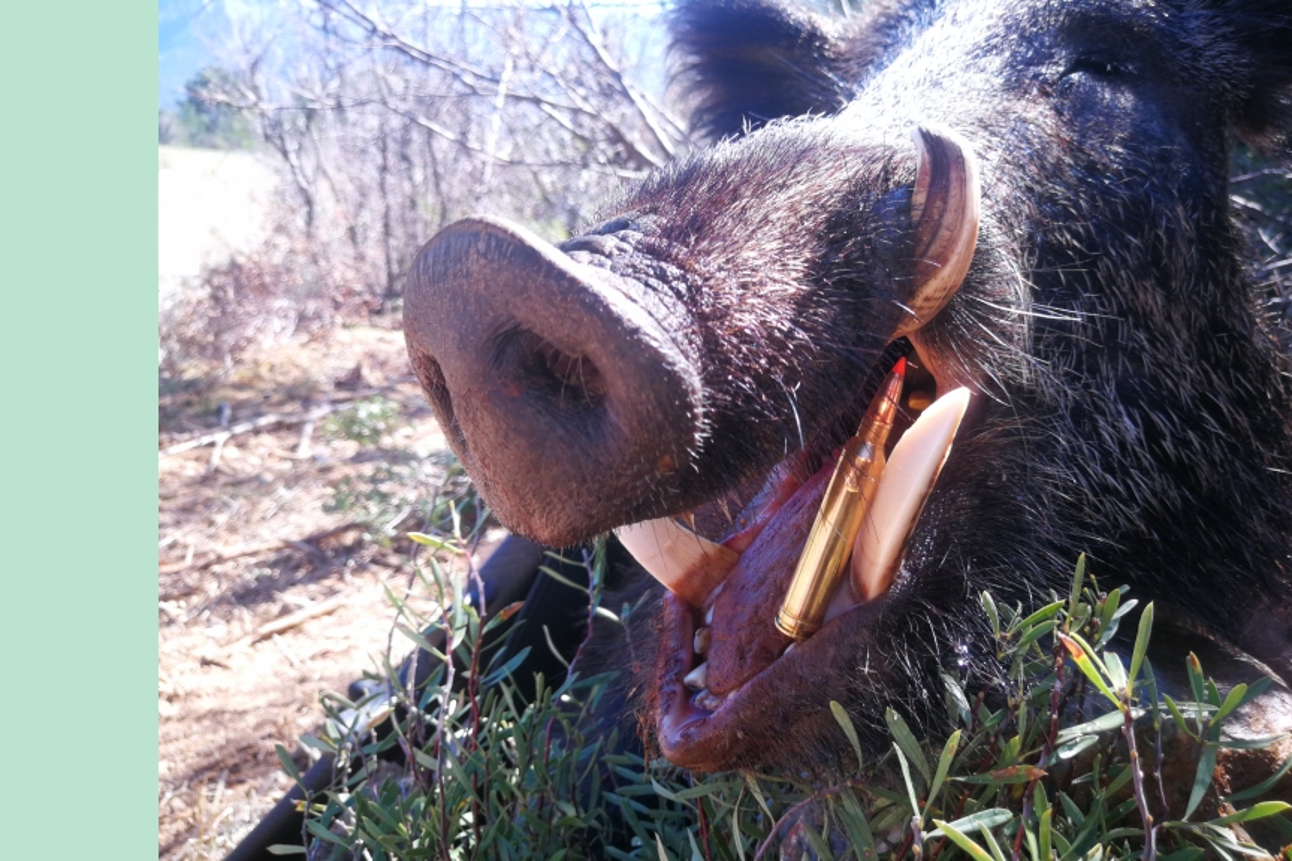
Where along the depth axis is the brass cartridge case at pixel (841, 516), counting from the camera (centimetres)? Roughly 47.7 centimetres from the viewpoint.
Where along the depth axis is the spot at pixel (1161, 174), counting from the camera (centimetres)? Roughly 58.1 centimetres from the viewpoint.
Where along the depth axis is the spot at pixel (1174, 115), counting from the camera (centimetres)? Roughly 59.6 centimetres from the viewpoint.
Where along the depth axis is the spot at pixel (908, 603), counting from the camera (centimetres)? Roughly 48.3 centimetres from the viewpoint.
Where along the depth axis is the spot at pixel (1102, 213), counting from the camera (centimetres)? Roughly 56.4 centimetres from the viewpoint.
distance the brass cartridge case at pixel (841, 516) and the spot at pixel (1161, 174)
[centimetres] I'd say 18.7 centimetres.
